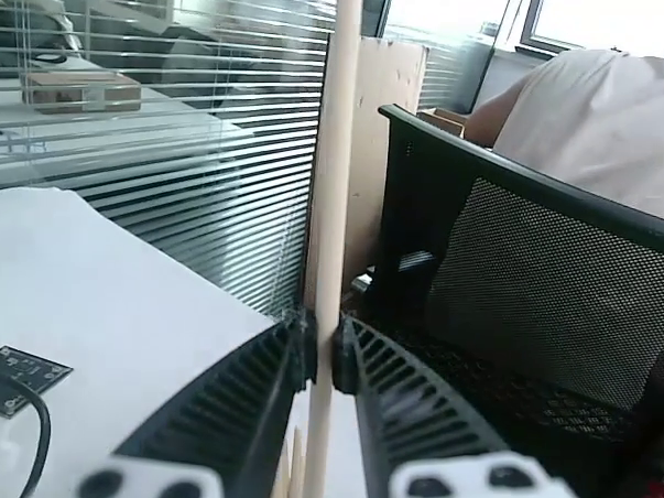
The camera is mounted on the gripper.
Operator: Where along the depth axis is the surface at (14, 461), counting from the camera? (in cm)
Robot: It's roughly 33.1 cm from the lens.
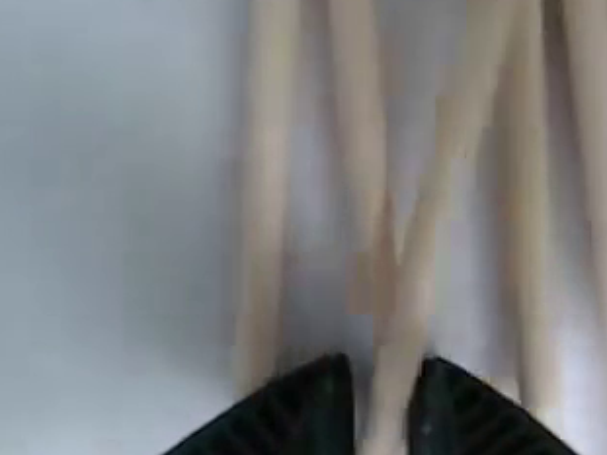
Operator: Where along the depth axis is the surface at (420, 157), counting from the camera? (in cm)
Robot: It's roughly 12.9 cm from the lens.
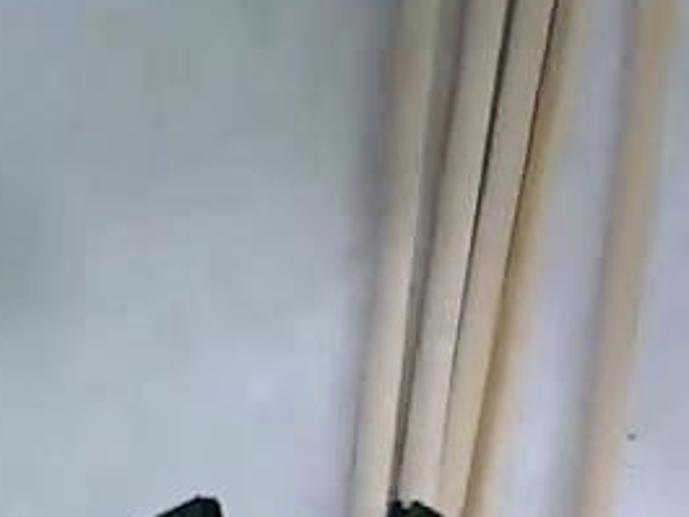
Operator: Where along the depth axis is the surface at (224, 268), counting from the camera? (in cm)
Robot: It's roughly 19.1 cm from the lens.
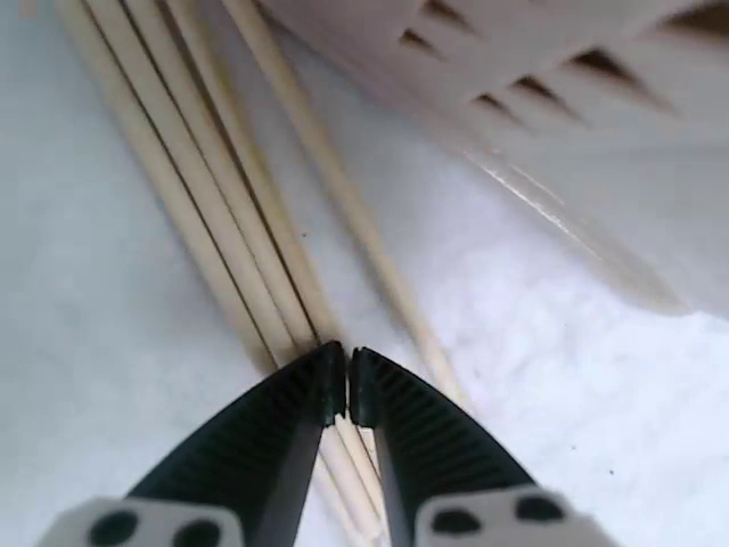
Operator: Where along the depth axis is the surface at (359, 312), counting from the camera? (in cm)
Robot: It's roughly 14.4 cm from the lens.
